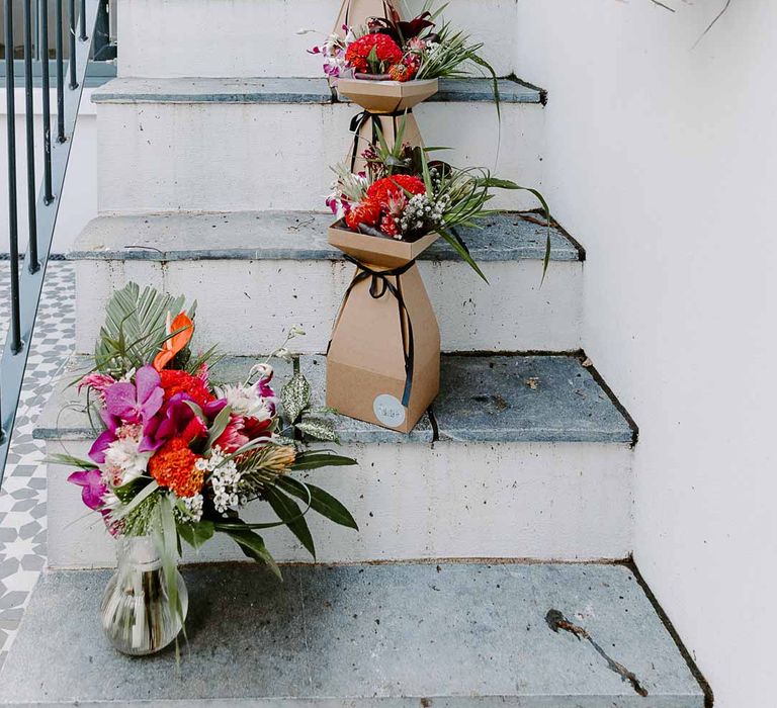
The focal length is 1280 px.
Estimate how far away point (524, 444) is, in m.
1.996
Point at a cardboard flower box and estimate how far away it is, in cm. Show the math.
Location: (383, 334)
Edges: (379, 237), (385, 427)
Apparent span = √((385 − 379)² + (427 − 237)²) = 190 px
Physical span ≈ 29.1 cm
Depth = focal length × physical span / apparent span = 1280 × 29.1 / 190 = 196.0 cm
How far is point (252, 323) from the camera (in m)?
2.205
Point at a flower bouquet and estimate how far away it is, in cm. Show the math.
Location: (188, 459)
Edges: (173, 638), (182, 298)
Apparent span = √((182 − 173)² + (638 − 298)²) = 340 px
Physical span ≈ 46.1 cm
Depth = focal length × physical span / apparent span = 1280 × 46.1 / 340 = 173.6 cm
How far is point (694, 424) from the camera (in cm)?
179.1
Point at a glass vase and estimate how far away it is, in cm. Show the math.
Location: (142, 600)
Edges: (138, 536), (144, 654)
Apparent span = √((144 − 138)² + (654 − 536)²) = 118 px
Physical span ≈ 16.5 cm
Depth = focal length × physical span / apparent span = 1280 × 16.5 / 118 = 179.0 cm
